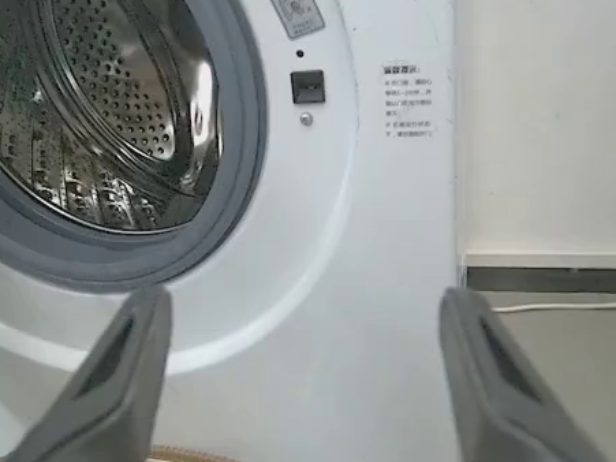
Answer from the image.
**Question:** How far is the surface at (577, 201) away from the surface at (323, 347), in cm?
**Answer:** 61.0

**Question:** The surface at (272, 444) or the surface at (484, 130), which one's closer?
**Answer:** surface at (272, 444)

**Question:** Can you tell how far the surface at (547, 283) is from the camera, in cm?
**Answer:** 105.3

